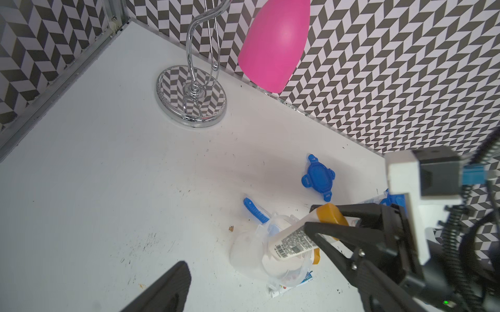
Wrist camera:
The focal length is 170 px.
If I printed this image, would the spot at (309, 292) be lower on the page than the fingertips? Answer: yes
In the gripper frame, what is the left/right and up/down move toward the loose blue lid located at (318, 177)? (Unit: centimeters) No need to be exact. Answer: right 15 cm; down 16 cm
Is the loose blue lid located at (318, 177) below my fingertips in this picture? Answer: no
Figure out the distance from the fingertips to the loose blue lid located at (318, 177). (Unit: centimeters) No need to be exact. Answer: 42 cm
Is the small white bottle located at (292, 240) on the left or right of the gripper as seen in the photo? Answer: right
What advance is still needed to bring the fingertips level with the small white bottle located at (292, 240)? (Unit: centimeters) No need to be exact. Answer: 10 cm
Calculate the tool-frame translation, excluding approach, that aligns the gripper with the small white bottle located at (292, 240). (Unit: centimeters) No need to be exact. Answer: right 3 cm; down 9 cm
